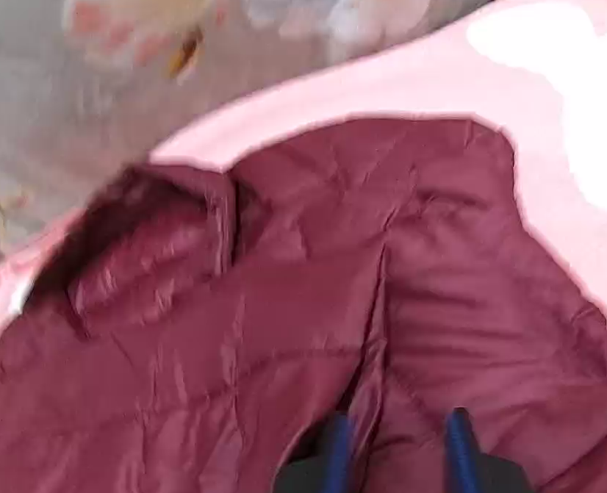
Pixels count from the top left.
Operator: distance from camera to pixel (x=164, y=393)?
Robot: approximately 22.3 cm
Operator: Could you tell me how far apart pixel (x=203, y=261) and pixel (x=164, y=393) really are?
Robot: approximately 8.3 cm
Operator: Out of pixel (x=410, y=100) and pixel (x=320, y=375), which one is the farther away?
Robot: pixel (x=410, y=100)
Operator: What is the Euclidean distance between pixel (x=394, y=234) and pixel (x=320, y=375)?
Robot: approximately 6.8 cm
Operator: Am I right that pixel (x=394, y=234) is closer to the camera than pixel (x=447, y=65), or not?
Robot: yes
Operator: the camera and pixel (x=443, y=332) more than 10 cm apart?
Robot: yes
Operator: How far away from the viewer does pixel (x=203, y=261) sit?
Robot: approximately 27.3 cm
